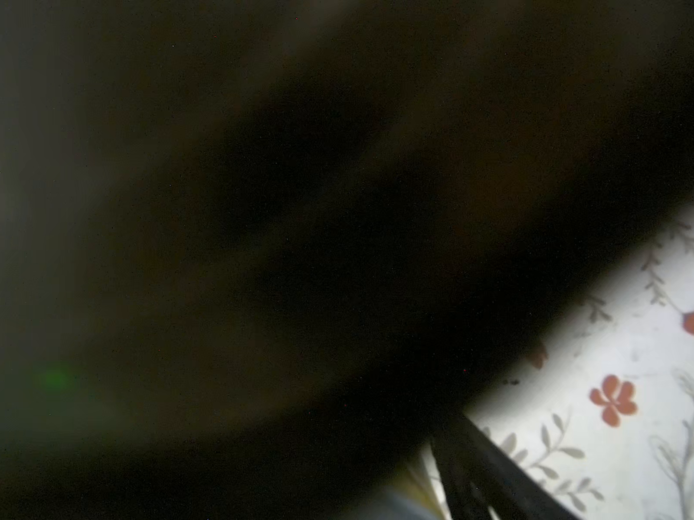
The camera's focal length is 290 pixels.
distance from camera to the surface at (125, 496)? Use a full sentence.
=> The estimated depth of the surface at (125, 496) from the camera is 2.4 in.
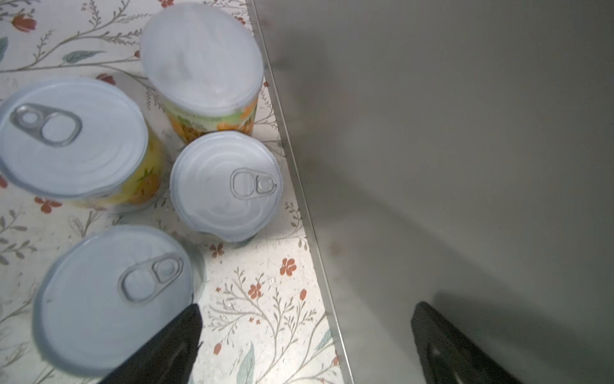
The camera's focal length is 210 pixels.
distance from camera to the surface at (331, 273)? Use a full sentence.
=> The estimated depth of the surface at (331, 273) from the camera is 7.8 in.
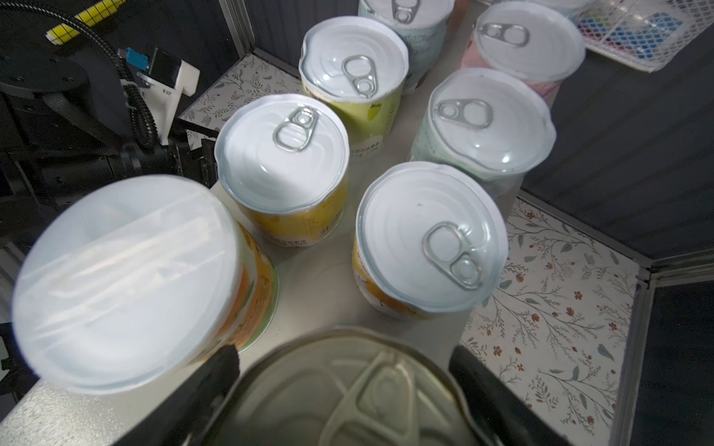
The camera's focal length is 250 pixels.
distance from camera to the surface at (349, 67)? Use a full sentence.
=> The estimated depth of the surface at (349, 67) from the camera is 6.3 in.
